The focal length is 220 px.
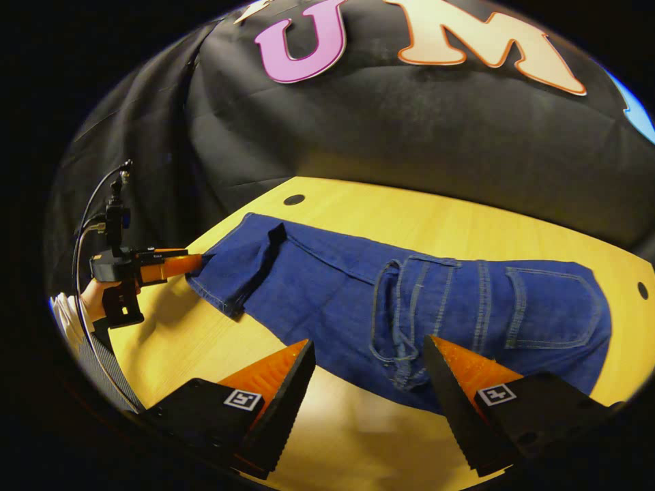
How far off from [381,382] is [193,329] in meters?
0.30

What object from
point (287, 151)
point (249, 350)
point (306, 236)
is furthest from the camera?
point (287, 151)

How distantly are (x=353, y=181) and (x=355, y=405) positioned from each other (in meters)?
0.56

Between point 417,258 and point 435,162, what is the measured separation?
0.28m

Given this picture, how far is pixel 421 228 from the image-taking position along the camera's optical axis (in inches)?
14.79

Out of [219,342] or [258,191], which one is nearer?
[219,342]

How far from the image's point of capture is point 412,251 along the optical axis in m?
0.30

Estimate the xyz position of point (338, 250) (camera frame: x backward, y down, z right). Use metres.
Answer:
(-0.351, 0.009, 0.017)

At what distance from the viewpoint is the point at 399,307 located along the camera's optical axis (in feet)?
0.66

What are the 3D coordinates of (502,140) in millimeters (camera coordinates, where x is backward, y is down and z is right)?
(-247, -220, 292)

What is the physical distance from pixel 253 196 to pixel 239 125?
0.900 ft

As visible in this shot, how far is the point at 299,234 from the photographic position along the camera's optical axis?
40.2 centimetres

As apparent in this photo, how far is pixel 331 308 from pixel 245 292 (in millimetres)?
136

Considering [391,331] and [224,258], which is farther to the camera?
[224,258]

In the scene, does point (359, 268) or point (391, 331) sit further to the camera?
point (359, 268)

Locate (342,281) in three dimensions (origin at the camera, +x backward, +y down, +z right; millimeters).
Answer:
(-305, 59, 20)

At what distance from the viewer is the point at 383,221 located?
0.42m

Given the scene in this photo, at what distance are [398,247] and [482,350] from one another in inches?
8.50

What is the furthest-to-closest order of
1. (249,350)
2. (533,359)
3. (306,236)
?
(306,236), (249,350), (533,359)

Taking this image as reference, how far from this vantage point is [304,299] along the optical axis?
0.29 m

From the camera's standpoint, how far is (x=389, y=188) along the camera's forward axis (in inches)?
20.28

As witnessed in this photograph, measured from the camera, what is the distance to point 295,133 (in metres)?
0.49

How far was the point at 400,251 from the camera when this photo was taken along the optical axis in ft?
1.01
